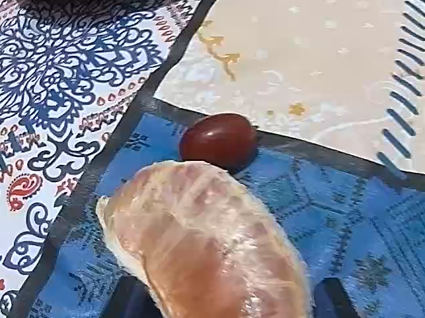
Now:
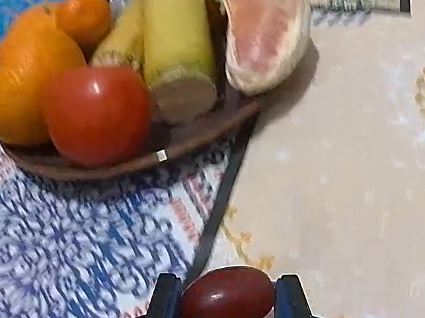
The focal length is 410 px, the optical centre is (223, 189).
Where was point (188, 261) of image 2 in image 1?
[163, 57]
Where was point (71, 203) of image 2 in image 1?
[65, 29]
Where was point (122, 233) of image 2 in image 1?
[107, 41]
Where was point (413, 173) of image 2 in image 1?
[374, 11]
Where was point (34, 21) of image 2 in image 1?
out of view
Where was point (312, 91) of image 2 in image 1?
out of view
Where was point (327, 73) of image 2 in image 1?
out of view
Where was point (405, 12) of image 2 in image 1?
out of view
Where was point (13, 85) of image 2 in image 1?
out of view
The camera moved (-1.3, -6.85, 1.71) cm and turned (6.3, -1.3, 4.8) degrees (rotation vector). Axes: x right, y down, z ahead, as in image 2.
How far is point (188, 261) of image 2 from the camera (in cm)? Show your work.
Same point in image 1: (163, 57)
Lens distortion: too large to triangulate
Estimated depth ≈ 16.9 cm
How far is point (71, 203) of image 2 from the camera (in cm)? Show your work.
Same point in image 1: (65, 29)
Lens distortion: too large to triangulate
Estimated depth ≈ 20.0 cm
